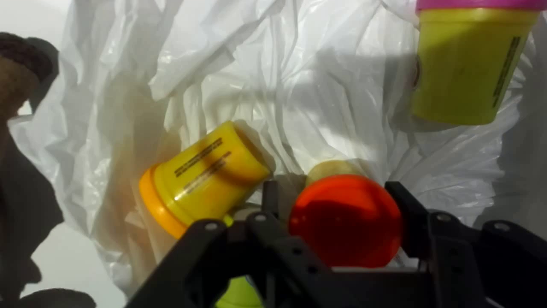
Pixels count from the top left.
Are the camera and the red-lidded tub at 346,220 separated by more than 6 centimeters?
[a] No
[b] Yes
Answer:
[b] Yes
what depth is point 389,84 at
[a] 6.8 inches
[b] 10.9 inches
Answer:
[a] 6.8 inches
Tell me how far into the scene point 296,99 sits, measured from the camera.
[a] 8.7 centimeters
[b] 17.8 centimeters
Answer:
[b] 17.8 centimeters
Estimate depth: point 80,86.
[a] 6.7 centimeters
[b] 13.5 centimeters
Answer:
[b] 13.5 centimeters
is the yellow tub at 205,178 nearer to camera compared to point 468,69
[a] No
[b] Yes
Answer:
[a] No
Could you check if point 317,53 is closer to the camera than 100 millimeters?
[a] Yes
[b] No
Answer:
[b] No
